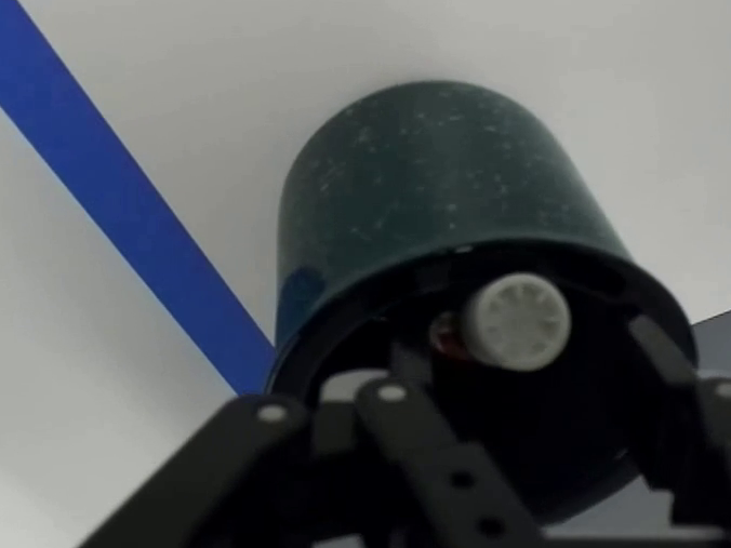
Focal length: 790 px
Checking: how far is the surface at (8, 288) from my camera right now?
0.260 meters
Guess how far the surface at (85, 240) is from the lens.
0.251 meters
Camera-to-surface at (473, 285) range?
0.161 meters
how far away is the surface at (347, 7) from the camera in this shot
0.212 meters
Quick one: the surface at (124, 241) or the surface at (229, 390), which is farther out from the camera?
the surface at (229, 390)
